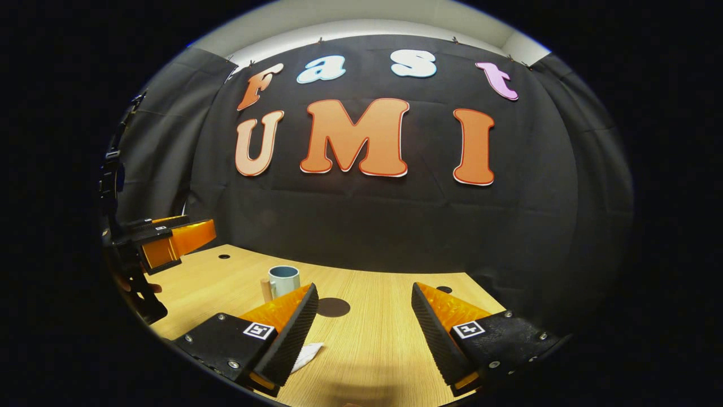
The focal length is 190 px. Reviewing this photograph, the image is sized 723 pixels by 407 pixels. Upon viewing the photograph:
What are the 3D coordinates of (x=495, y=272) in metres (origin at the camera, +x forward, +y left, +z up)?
(0.518, -0.509, -0.280)

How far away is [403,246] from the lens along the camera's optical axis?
581mm

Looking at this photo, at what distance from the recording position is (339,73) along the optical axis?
1.738 ft

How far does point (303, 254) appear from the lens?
2.136ft

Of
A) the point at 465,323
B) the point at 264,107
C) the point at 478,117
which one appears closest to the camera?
the point at 465,323

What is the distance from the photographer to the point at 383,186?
558 mm

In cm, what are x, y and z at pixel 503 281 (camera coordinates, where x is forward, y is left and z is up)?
(51.0, -56.8, -33.6)

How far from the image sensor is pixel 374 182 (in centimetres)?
56.2

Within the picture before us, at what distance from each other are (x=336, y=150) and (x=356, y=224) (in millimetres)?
290

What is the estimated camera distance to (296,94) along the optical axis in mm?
573

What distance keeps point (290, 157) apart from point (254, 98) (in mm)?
498

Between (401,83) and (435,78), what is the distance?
0.446 feet

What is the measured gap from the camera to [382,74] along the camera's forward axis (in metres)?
0.499

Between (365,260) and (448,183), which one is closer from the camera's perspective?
(448,183)

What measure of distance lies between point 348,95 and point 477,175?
54.0 cm

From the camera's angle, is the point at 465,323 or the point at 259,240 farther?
the point at 259,240

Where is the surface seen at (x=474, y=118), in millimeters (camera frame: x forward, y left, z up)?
(455, -374, 344)

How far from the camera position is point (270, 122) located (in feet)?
1.977

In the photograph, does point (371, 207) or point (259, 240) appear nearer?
point (371, 207)

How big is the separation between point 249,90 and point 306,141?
0.609m

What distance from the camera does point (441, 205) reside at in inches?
20.90

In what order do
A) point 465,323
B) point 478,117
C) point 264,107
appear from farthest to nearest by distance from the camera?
point 264,107 → point 478,117 → point 465,323

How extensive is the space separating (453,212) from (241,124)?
3.343ft
